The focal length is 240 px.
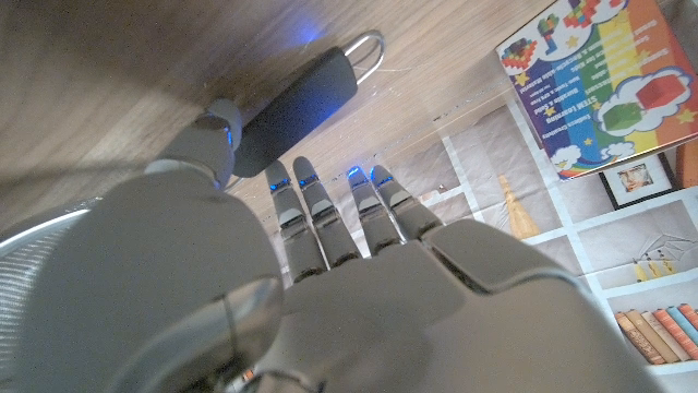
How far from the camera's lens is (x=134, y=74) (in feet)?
0.299

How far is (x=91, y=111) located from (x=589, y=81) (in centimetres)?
31.5

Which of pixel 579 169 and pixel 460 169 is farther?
pixel 460 169

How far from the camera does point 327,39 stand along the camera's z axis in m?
0.120

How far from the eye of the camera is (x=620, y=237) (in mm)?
514

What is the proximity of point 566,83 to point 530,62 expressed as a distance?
32mm

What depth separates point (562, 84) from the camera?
0.667ft

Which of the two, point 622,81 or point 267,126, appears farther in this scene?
point 622,81

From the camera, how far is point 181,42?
88 mm

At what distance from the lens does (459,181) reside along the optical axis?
0.620m

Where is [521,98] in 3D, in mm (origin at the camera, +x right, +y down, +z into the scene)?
(163, -87, 223)

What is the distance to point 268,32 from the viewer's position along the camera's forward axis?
3.96 inches

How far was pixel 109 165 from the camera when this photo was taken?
5.15 inches

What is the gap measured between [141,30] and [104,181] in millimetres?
105

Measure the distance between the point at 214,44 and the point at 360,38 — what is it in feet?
0.235

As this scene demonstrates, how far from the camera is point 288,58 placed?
0.119 m

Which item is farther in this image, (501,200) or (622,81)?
(501,200)

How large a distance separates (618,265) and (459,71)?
59.2cm

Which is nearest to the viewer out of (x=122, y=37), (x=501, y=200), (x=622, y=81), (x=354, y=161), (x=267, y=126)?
(x=122, y=37)

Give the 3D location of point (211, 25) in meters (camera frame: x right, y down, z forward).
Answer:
(-0.047, -0.058, 0.087)

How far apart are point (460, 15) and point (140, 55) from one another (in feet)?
0.562

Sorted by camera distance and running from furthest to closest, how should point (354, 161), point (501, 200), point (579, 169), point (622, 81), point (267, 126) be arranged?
point (501, 200) → point (354, 161) → point (579, 169) → point (622, 81) → point (267, 126)

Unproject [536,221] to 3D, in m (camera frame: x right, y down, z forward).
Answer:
(0.443, 0.040, 0.561)
